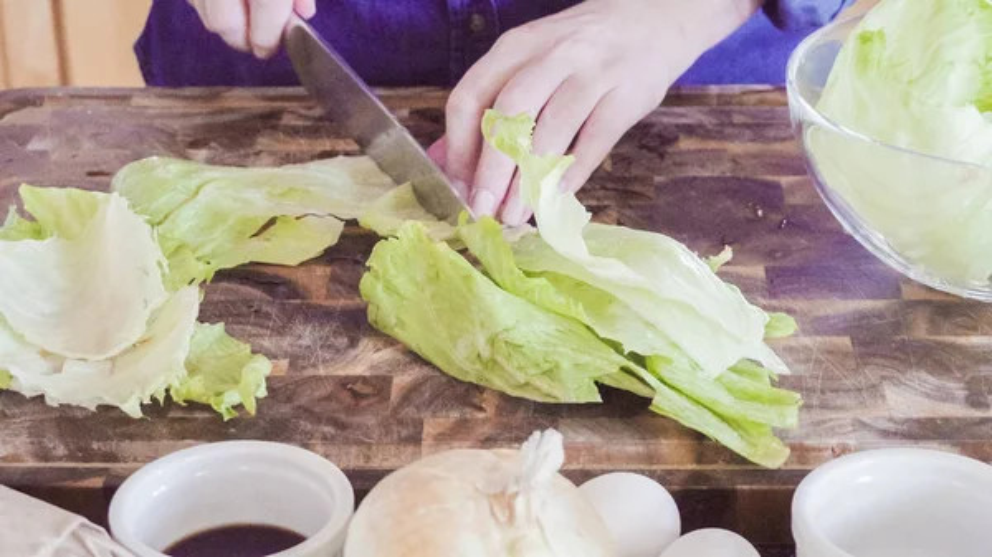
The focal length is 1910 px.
1. What distance separates the knife at column 369, row 121 from the camera? (Unit: cm)
104.9 centimeters
